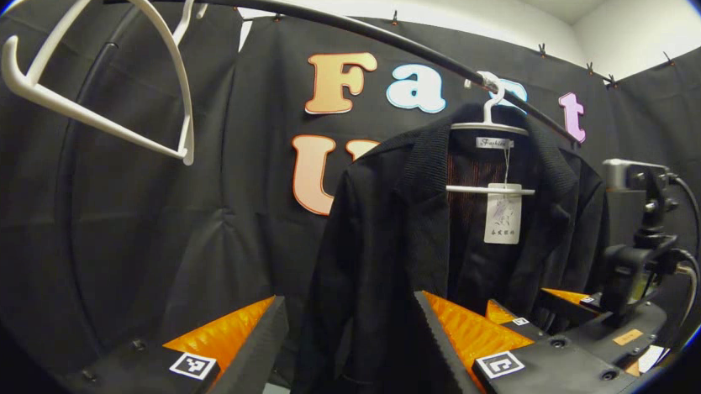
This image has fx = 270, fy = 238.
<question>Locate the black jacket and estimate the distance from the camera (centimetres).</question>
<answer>column 392, row 264, 32.3 cm</answer>
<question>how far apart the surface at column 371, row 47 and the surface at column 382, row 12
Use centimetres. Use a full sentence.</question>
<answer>The distance of the surface at column 371, row 47 from the surface at column 382, row 12 is about 35.2 cm.</answer>
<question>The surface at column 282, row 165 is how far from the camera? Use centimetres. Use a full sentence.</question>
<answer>Seen from the camera, the surface at column 282, row 165 lies at a depth of 92.8 cm.</answer>
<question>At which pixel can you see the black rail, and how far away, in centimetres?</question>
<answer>column 334, row 19, 22.4 cm</answer>
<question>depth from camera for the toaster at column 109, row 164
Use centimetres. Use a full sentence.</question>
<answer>The camera can't see the toaster from here.</answer>
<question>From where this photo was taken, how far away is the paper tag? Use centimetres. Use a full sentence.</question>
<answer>From the look of it, the paper tag is 31.2 cm from the camera.</answer>
